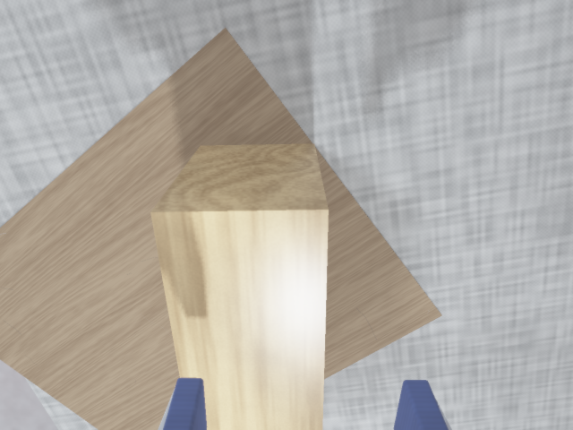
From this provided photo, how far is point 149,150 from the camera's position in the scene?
0.21 metres

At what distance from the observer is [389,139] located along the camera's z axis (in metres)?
0.21

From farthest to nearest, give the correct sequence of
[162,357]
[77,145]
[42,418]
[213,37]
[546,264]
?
[42,418], [162,357], [546,264], [77,145], [213,37]

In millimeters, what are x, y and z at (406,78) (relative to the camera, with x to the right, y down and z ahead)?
(59, -67, 199)

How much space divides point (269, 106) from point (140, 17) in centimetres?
7.2

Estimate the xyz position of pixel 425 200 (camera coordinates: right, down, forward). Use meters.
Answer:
(0.078, -0.008, 0.226)

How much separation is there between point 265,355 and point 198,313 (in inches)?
1.28

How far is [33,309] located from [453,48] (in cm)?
28.7

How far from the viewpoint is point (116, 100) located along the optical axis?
205mm

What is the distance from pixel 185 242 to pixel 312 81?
0.350ft

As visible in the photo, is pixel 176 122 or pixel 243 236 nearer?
pixel 243 236

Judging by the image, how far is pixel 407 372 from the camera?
0.28 metres

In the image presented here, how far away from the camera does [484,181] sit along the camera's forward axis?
0.726 feet

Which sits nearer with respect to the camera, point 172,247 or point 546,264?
point 172,247

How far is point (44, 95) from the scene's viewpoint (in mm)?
204

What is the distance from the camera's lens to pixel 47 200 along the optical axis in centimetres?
22.7

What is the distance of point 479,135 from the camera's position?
0.692ft
